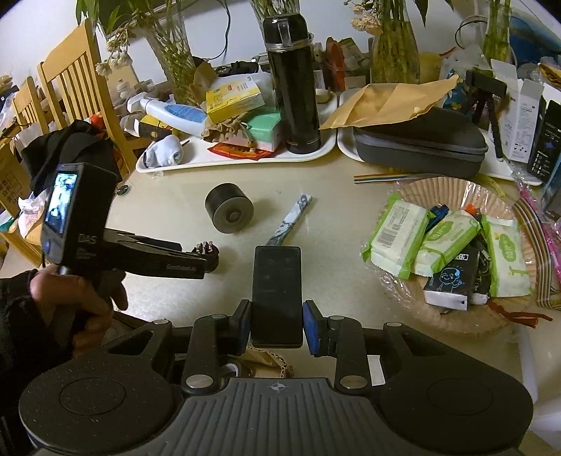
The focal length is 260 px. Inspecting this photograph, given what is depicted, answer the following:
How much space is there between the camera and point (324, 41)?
72.1 cm

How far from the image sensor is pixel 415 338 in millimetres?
75

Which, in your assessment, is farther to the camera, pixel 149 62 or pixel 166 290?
pixel 149 62

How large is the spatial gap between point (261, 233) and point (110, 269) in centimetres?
21.0

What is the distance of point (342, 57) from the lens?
61.0 centimetres

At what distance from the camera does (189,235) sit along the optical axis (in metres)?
0.37

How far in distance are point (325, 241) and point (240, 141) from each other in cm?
24.2

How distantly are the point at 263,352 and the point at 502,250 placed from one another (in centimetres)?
28.4

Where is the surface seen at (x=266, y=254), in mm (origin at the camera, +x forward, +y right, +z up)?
(161, -7, -7)

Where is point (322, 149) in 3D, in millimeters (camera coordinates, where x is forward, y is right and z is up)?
(410, 73, 154)

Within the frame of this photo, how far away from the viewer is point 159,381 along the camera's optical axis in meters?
0.05

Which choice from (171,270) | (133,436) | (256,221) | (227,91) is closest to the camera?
(133,436)

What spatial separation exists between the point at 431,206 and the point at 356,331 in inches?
11.82

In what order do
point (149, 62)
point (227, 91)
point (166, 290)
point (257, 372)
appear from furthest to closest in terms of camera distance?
point (149, 62) > point (227, 91) > point (166, 290) > point (257, 372)

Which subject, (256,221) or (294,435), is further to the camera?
(256,221)

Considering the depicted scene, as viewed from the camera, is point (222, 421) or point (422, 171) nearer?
point (222, 421)

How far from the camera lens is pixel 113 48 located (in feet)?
0.86

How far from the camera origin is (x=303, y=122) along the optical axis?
38.5 cm

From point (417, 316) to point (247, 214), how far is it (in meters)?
0.24

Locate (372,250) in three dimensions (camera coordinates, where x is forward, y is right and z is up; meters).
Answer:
(0.270, 0.101, -0.007)

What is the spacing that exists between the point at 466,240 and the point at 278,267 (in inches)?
8.31

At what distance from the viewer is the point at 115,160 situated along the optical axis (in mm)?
659

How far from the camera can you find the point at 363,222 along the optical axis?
32.9 centimetres
